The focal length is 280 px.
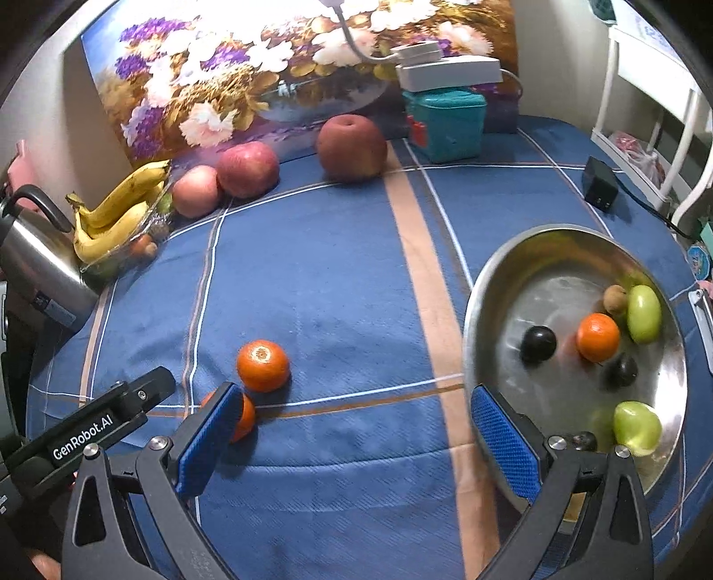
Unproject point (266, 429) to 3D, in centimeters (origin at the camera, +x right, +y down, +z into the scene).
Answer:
(-6.4, 8.8, 17.4)

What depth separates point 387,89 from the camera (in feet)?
0.876

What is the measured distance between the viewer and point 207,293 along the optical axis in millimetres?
243

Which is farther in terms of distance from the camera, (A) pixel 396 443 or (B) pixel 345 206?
(B) pixel 345 206

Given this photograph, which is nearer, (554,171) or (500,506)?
(500,506)

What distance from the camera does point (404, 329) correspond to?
0.192 meters

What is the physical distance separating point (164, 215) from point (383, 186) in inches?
11.28

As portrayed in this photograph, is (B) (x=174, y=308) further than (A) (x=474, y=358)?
Yes

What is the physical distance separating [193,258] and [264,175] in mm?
127

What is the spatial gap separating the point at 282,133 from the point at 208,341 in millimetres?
278

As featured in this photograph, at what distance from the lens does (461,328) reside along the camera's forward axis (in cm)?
18.5

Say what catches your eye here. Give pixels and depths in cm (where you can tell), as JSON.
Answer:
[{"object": "metal bowl", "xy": [548, 232], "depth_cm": 17.6}, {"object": "black adapter", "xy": [600, 183]}, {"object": "teal box", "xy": [446, 121], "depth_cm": 23.1}]

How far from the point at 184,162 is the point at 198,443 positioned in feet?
1.318

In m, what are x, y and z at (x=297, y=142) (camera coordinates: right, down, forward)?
(-0.078, -0.221, 0.317)

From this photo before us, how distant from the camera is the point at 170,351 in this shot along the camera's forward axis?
21.9 cm

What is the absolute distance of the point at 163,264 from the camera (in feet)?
0.927

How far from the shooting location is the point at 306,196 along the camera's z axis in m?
0.283

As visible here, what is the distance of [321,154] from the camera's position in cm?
25.7
